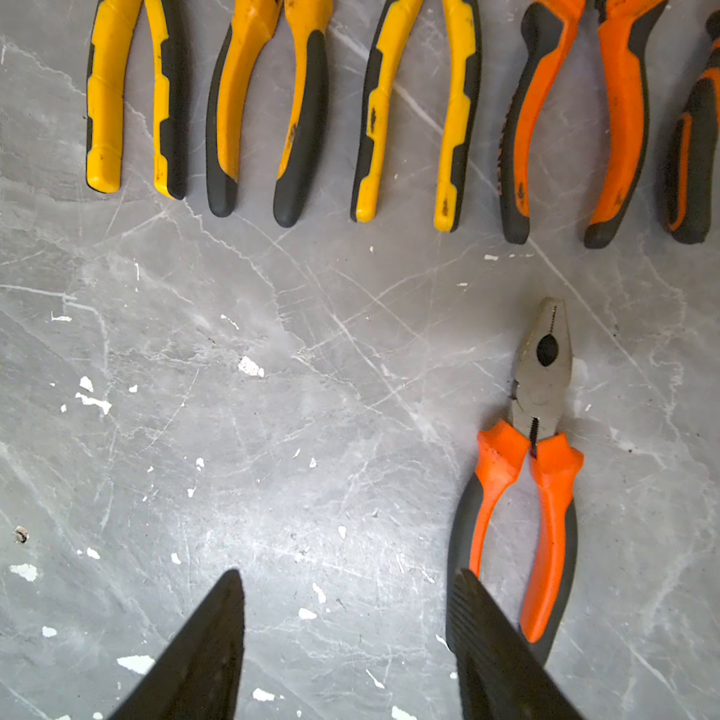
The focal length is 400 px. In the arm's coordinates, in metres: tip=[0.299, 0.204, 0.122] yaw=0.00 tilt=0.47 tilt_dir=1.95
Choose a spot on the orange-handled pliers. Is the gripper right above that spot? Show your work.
Orange-handled pliers: pixel (516, 438)
Spot straight below the gripper: (382, 461)
Error right in the image ≈ 0.061 m
Error up in the image ≈ 0.017 m
Image right, in the arm's axes = (cos(yaw), sin(yaw)) = (cos(0.00), sin(0.00)) = (1.000, 0.000)
Image up, in the arm's axes = (-sin(yaw), cos(yaw)) = (0.000, 1.000)
Move = error right * image right + error up * image up = 0.061 * (1.000, 0.000) + 0.017 * (0.000, 1.000) = (0.061, 0.017) m
New position = tip + move = (0.299, 0.204) + (0.061, 0.017) = (0.360, 0.221) m
Distance to move = sqrt(0.061^2 + 0.017^2) = 0.063 m
Lined up (within 0.02 m)? 0.063 >= 0.02, so no
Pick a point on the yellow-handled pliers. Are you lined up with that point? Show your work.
Yellow-handled pliers: pixel (113, 61)
Spot straight below the gripper: (382, 461)
Error right in the image ≈ -0.140 m
Error up in the image ≈ 0.193 m
Image right, in the arm's axes = (cos(yaw), sin(yaw)) = (cos(0.00), sin(0.00)) = (1.000, 0.000)
Image up, in the arm's axes = (-sin(yaw), cos(yaw)) = (0.000, 1.000)
Move = error right * image right + error up * image up = -0.140 * (1.000, 0.000) + 0.193 * (0.000, 1.000) = (-0.140, 0.193) m
New position = tip + move = (0.299, 0.204) + (-0.140, 0.193) = (0.159, 0.397) m
Distance to move = sqrt((-0.140)^2 + 0.193^2) = 0.238 m
Lined up (within 0.02 m)? 0.238 >= 0.02, so no
